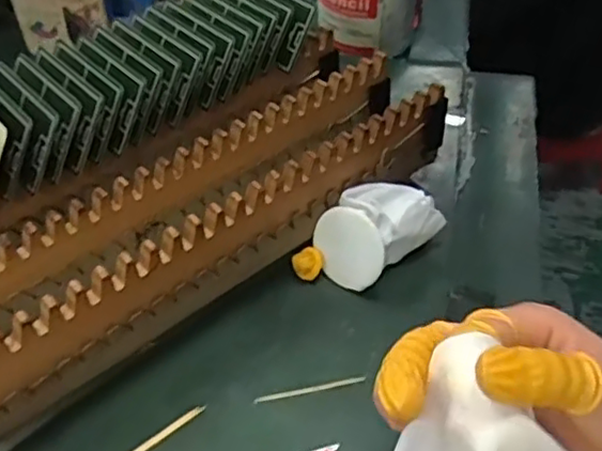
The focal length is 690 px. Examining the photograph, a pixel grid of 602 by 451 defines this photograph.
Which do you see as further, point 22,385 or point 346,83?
point 346,83

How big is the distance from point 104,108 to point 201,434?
19.7cm

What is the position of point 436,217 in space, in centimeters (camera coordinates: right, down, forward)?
(8.8, -0.5, 44.9)

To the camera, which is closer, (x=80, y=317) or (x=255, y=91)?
(x=80, y=317)

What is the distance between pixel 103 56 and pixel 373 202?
0.195 meters

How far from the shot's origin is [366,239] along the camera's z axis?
1.386 feet

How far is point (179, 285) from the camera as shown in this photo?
389 millimetres

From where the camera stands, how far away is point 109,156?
1.432 ft

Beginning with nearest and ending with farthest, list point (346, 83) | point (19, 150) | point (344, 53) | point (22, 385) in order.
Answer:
point (22, 385) → point (19, 150) → point (346, 83) → point (344, 53)

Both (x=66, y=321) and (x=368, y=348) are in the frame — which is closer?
(x=66, y=321)

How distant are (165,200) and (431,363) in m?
0.218

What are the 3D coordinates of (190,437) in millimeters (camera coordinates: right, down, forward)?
(-59, 113, 374)

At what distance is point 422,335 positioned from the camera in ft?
0.903

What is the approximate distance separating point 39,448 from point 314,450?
14.5 cm

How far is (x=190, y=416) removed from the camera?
1.248ft

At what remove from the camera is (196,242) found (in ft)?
1.257

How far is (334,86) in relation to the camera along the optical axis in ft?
1.558

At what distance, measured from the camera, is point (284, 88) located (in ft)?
1.640

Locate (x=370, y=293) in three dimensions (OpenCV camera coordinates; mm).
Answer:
(44, 43, 436)

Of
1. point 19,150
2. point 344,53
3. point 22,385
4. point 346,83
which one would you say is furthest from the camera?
point 344,53

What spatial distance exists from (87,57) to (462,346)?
31.0cm

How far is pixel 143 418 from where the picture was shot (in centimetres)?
37.9

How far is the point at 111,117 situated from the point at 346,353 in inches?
7.87
